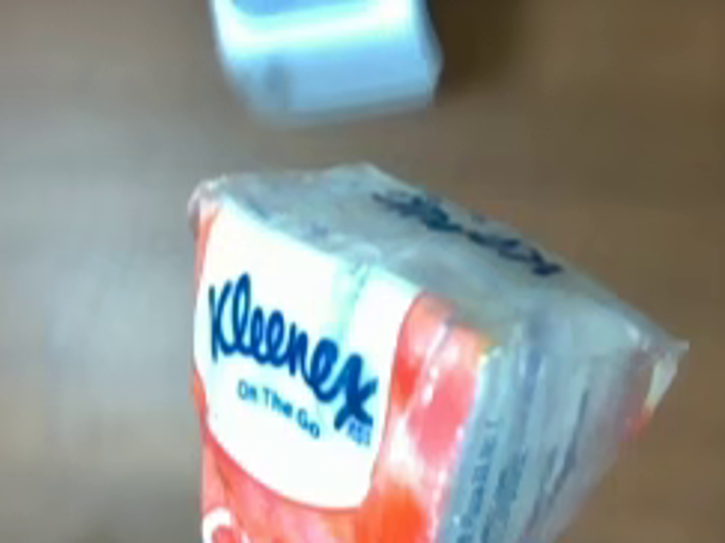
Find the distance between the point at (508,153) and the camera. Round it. The point at (508,153) sits about 44 centimeters away.
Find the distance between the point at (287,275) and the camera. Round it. The point at (287,275) sits about 10 centimeters away.
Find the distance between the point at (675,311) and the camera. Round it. The point at (675,311) sits about 41 centimeters away.
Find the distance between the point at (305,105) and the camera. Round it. The point at (305,105) sits about 47 centimeters away.
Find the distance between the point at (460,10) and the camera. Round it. The point at (460,10) sits about 46 centimeters away.
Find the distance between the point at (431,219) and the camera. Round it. The point at (431,219) sits about 11 centimeters away.
